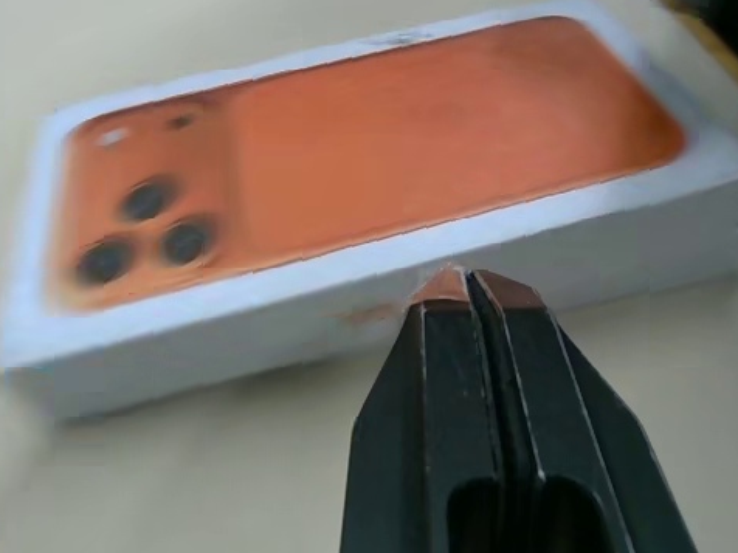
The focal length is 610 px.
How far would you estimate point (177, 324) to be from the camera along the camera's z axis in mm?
129

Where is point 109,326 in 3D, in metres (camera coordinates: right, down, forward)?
(-0.054, 0.010, 0.131)

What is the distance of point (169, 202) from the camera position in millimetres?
147

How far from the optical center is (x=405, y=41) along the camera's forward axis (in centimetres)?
17.1

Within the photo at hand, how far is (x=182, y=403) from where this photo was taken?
0.466ft

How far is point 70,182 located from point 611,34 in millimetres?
150

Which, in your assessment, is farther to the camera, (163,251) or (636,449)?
(163,251)

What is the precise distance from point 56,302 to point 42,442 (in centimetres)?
3.2

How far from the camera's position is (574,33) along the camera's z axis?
6.49 inches

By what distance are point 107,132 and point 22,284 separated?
0.157 feet

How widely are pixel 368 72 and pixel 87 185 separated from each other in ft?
0.256

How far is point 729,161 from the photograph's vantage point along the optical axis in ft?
0.433

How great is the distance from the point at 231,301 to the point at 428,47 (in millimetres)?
91

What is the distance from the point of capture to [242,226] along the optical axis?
0.140 metres

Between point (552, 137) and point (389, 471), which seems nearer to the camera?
point (389, 471)

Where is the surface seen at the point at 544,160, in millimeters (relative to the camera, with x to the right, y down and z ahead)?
(40, -27, 137)

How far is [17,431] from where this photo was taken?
14.3cm

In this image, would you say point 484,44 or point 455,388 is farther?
point 484,44

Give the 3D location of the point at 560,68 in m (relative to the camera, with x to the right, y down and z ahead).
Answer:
(0.050, -0.055, 0.155)

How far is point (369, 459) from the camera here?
0.065 meters
